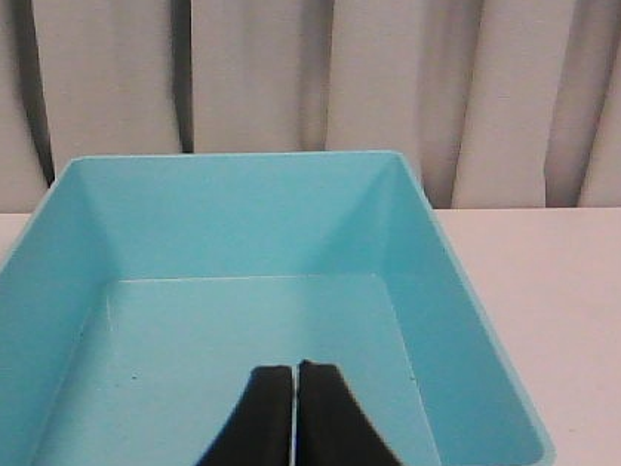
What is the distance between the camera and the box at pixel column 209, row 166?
The photo places the box at pixel column 209, row 166 at a depth of 530 mm.
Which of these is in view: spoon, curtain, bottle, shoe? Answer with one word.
Curtain
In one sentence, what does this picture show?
The picture shows a robot gripper's dark fingers in front of an open turquoise bin on a pale surface, with a pleated curtain in the background.
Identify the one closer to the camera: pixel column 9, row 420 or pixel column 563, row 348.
Measured from the camera, the closer of pixel column 9, row 420 and pixel column 563, row 348 is pixel column 9, row 420.
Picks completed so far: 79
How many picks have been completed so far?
79 picks
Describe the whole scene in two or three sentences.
An open, empty-looking light blue bin sits on a pale surface, with beige pleated curtains hanging behind it. Dark gripper fingers reach in from the bottom edge of the picture.
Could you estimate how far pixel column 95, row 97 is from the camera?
Pixel column 95, row 97 appears at a camera distance of 620 mm.
